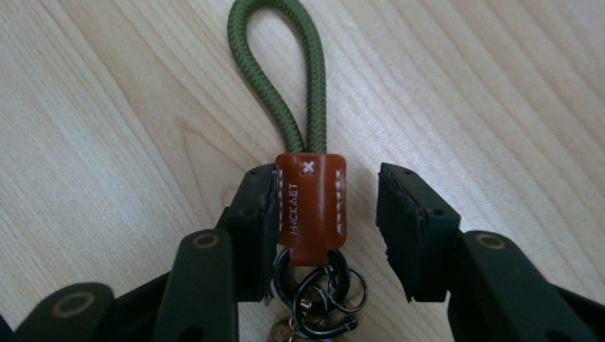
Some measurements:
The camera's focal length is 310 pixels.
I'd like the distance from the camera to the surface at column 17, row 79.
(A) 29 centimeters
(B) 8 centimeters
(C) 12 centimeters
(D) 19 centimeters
(C)
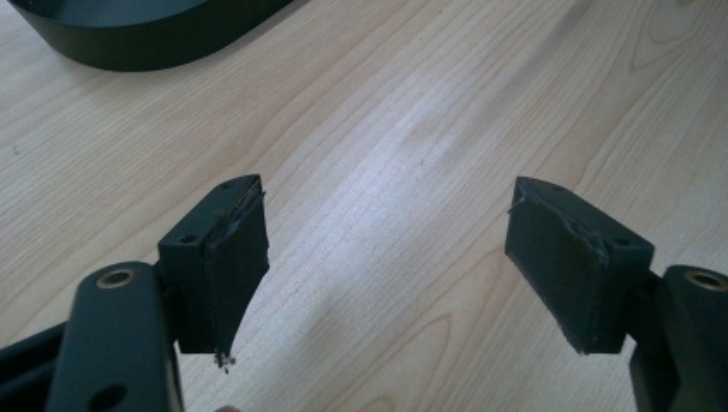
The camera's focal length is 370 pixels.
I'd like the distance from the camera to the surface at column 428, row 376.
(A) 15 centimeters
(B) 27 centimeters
(A)
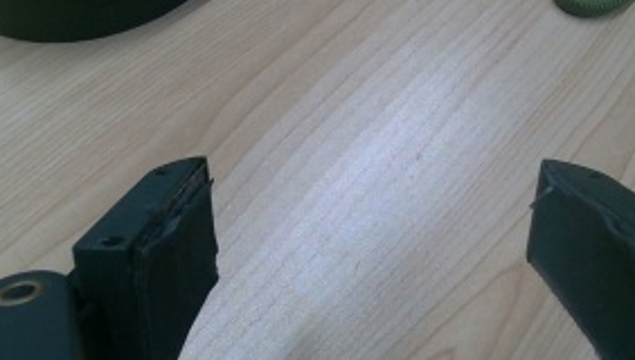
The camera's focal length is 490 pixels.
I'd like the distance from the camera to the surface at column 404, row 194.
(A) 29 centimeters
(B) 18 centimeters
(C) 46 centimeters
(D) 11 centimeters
(B)
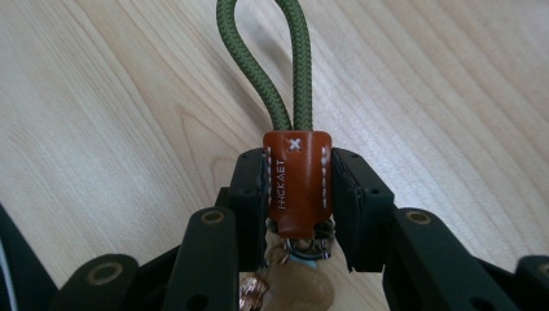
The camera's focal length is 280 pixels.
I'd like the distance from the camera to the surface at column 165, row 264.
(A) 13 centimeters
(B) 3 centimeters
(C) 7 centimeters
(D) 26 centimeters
(C)
